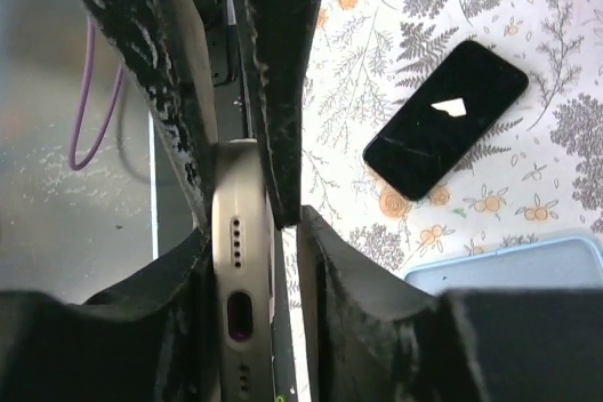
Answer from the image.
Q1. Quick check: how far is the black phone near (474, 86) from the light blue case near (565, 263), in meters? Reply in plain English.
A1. The black phone near (474, 86) and the light blue case near (565, 263) are 0.162 meters apart.

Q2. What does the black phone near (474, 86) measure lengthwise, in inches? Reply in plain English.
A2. The maximum extent of the black phone near (474, 86) is roughly 5.7 inches.

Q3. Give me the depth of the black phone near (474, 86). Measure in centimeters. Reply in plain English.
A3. The estimated depth of the black phone near (474, 86) from the camera is 39.4 centimeters.

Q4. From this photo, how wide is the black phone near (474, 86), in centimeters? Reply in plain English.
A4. The span of the black phone near (474, 86) from edge to edge is 7.1 centimeters.

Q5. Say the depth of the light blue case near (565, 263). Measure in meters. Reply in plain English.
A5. From where the picture was taken, the light blue case near (565, 263) is about 0.349 meters away.

